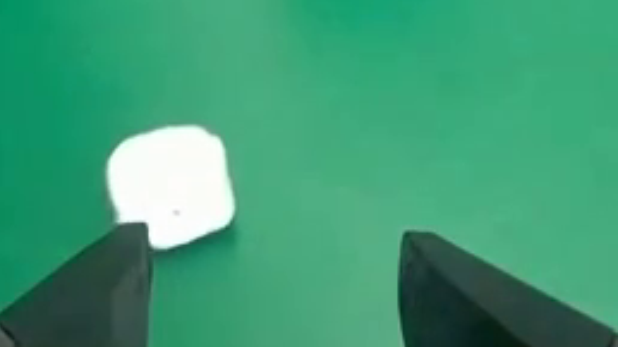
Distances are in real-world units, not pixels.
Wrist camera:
Report the point-to-point distance between the spot at pixel [219, 226] and the spot at pixel [362, 199].

Approximately 1.7 inches

Are the camera and the spot at pixel [32, 29] more than 6 inches apart? True or false?

True

Give me the range from the camera to the garlic bulb at [168, 187].

Approximately 8.3 inches

